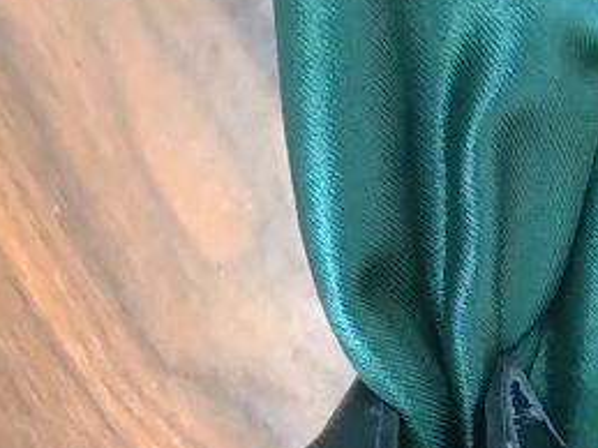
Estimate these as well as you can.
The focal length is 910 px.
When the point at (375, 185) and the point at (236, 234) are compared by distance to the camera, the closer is the point at (375, 185).
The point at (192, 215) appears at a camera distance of 6 inches.
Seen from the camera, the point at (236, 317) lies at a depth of 7 inches.
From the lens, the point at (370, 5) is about 5 inches away.
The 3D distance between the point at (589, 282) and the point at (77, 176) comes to 4 inches.
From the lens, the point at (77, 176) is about 7 inches away.
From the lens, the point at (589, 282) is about 5 inches away.
